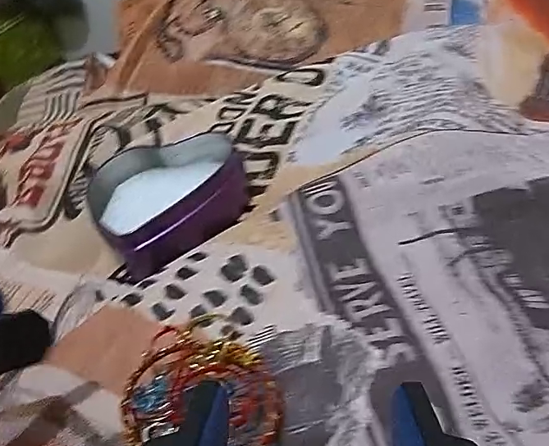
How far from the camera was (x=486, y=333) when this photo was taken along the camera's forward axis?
0.169 meters

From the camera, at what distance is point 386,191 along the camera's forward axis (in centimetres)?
23.7

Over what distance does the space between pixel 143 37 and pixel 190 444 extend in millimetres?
614

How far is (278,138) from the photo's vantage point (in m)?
0.348

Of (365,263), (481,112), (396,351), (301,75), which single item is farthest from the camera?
(301,75)

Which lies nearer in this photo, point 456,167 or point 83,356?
point 83,356

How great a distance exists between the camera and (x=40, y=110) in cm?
103.5

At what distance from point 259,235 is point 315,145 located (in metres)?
0.122

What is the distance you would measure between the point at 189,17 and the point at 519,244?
1.744 feet

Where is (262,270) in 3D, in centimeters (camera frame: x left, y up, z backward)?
(0.5, -2.0, -21.4)

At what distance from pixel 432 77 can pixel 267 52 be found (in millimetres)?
275

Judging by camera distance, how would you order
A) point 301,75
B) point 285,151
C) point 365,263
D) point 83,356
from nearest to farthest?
point 83,356, point 365,263, point 285,151, point 301,75

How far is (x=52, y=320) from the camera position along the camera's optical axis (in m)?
0.264

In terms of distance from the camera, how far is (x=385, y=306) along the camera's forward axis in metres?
0.186

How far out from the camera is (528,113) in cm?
31.2

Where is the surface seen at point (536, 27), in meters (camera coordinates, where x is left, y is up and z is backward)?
(-0.308, 0.243, -0.519)

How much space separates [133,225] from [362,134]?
0.155 m

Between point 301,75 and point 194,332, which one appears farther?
point 301,75

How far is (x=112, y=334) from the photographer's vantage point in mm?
201

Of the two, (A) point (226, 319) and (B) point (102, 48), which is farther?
(B) point (102, 48)

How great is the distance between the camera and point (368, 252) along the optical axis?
0.219m

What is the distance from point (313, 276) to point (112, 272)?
0.464ft

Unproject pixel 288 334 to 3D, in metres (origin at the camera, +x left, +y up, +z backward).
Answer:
(-0.005, -0.041, -0.184)
